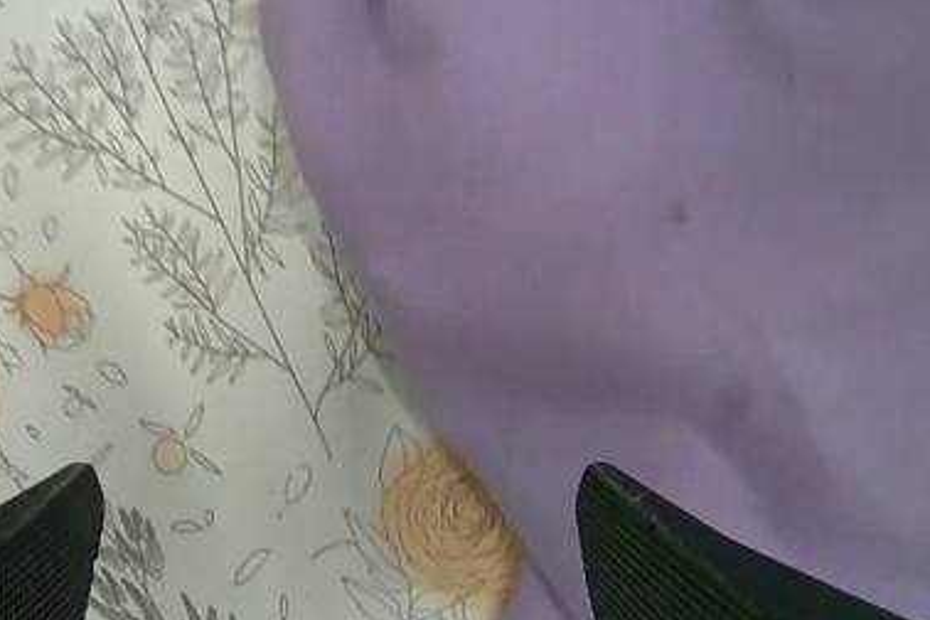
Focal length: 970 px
lateral correction for the cloth seen at (x=702, y=79): right
approach-axis distance from the gripper tips to the cloth seen at (x=702, y=79): 0.102 m
